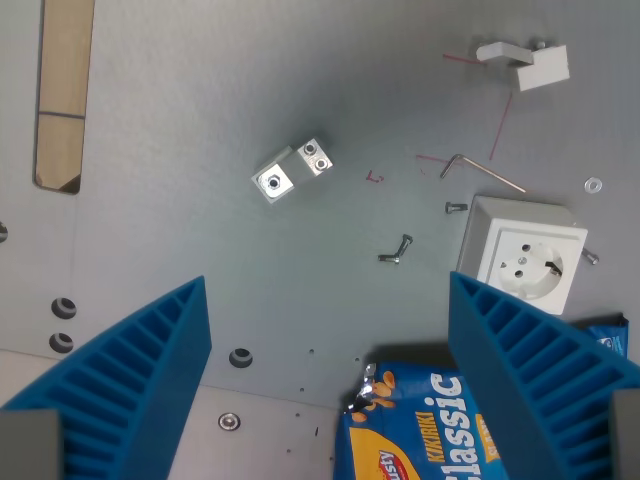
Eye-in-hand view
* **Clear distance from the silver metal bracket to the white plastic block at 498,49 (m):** 0.107 m
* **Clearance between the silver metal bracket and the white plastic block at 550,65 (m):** 0.121 m
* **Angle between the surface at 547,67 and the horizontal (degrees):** 9°
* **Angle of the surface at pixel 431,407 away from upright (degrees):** 43°
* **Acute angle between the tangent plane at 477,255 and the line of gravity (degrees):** 3°
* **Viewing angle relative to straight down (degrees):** 23°
